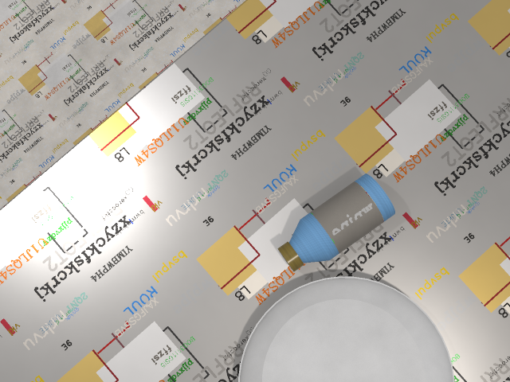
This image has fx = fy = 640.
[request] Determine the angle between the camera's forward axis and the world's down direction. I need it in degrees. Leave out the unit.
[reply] 5
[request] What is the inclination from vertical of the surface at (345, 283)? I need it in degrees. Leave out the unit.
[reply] 49
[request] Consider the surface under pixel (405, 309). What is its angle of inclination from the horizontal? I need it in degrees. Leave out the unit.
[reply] 36
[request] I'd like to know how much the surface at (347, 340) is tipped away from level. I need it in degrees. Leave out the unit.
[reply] 0
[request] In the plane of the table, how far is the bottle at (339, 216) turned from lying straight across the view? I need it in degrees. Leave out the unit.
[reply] 35
